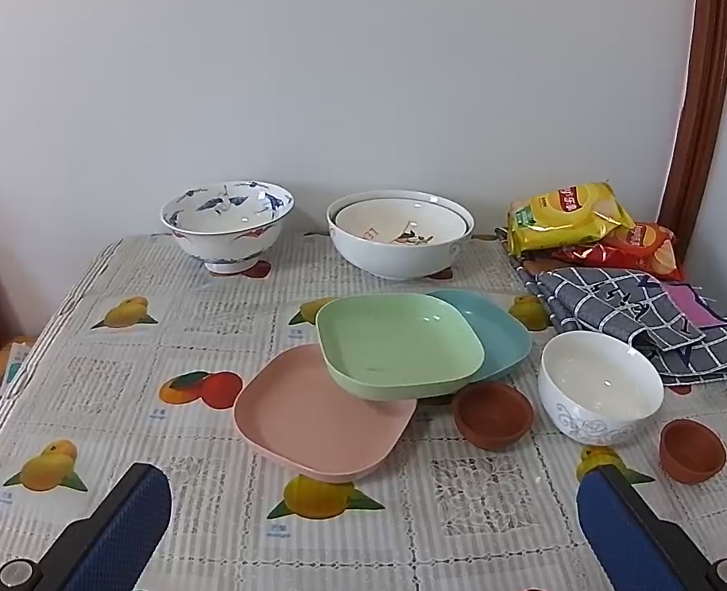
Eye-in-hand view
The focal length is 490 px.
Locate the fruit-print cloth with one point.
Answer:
(336,571)
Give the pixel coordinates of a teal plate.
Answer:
(491,324)
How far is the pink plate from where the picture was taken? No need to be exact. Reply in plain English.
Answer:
The distance from the camera to the pink plate is 41 cm.
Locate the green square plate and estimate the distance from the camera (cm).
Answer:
(399,343), 47 cm
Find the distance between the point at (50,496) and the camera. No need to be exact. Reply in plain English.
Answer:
From the viewpoint of this photo, the point at (50,496) is 32 cm away.
